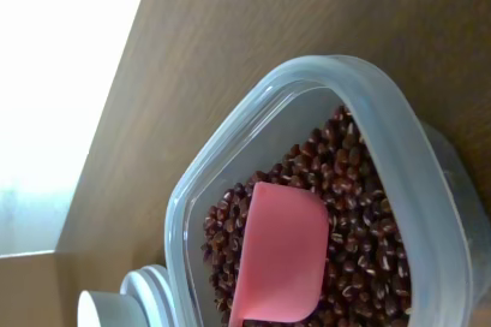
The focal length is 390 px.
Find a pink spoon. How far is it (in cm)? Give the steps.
Location: (286, 226)
Endpoints: (272, 319), (295, 188)
Span in the image = sqrt((295 - 272)^2 + (319 - 188)^2) = 133 px
Actual span: about 3.9 cm
Distance from the camera = focal length * actual span / span in the image = 390 * 3.9 / 133 = 11.4 cm
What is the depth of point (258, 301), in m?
0.109
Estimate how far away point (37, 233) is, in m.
1.016
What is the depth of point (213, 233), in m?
0.224
